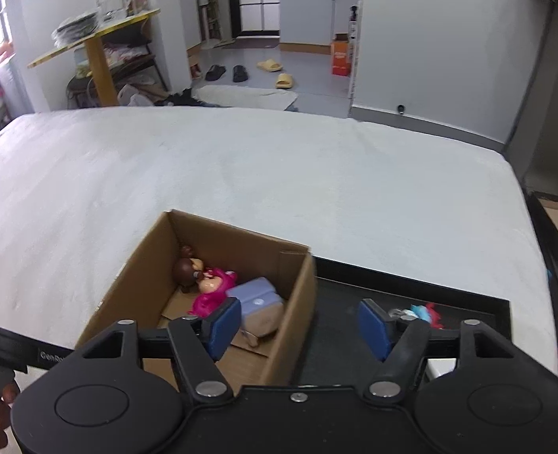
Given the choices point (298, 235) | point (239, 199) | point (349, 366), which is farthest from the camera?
point (239, 199)

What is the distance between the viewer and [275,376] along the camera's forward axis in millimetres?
193

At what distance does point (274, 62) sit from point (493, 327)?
2.167 metres

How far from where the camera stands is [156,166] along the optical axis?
0.513 meters

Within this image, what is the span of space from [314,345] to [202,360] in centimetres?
24.2

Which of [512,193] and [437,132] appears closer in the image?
[512,193]

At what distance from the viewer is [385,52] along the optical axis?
3.910ft

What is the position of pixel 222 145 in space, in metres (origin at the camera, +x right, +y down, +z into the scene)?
(-0.110, -0.155, 0.543)

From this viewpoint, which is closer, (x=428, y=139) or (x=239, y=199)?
(x=239, y=199)

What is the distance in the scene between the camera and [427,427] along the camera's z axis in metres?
0.040

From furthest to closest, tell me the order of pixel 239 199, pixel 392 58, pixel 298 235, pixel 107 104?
pixel 392 58, pixel 107 104, pixel 239 199, pixel 298 235

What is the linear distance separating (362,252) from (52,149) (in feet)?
2.738

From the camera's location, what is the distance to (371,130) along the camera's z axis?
55.5cm

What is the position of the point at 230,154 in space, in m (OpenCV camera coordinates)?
(-0.089, -0.132, 0.522)

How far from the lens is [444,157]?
1.612 ft

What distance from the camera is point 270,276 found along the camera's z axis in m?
0.283

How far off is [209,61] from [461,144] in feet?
7.655

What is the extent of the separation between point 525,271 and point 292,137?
18.50 inches

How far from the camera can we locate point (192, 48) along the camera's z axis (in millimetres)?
2414

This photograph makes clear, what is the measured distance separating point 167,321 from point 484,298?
360 millimetres

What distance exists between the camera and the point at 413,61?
45.75 inches

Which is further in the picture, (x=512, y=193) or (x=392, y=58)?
(x=392, y=58)

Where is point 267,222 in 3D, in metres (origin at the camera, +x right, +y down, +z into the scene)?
(-0.016, -0.006, 0.410)
